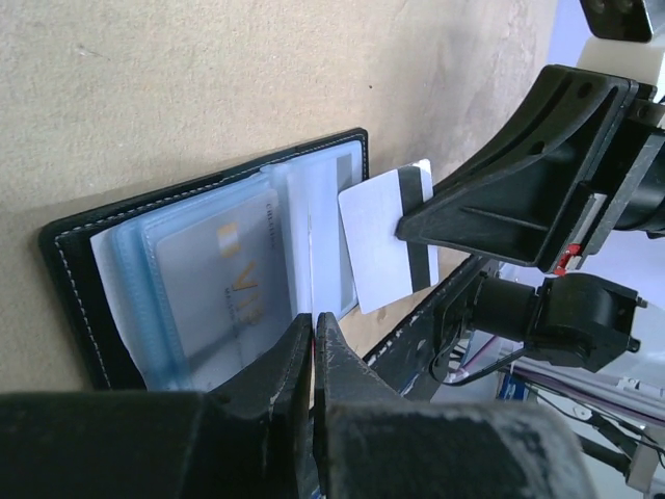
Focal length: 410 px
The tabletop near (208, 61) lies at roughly 0.13 m from the camera.
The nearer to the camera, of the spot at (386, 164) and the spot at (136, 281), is the spot at (136, 281).
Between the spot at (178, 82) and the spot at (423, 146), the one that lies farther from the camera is the spot at (423, 146).
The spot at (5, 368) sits 0.10 m from the camera.
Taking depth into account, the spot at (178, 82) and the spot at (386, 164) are 0.14 m apart.
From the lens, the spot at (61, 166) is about 0.10 m away.
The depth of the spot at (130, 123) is 0.11 m.
